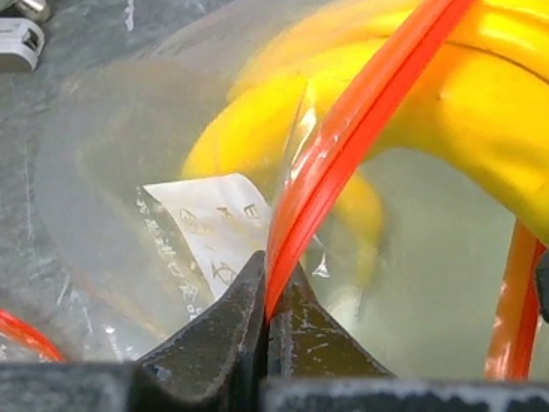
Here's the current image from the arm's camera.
Query: Compare the depth of point [525, 17] and point [45, 105]. Which is farther?
A) point [45, 105]
B) point [525, 17]
Result: A)
Query: Looking at this photo, what's the depth of point [33, 27]?
A) 21.1 cm
B) 32.3 cm
C) 49.2 cm
D) 75.1 cm
Result: C)
Query: Please tell me whether point [450, 144] or point [51, 66] is farther from the camera.
A) point [51, 66]
B) point [450, 144]
Result: A)
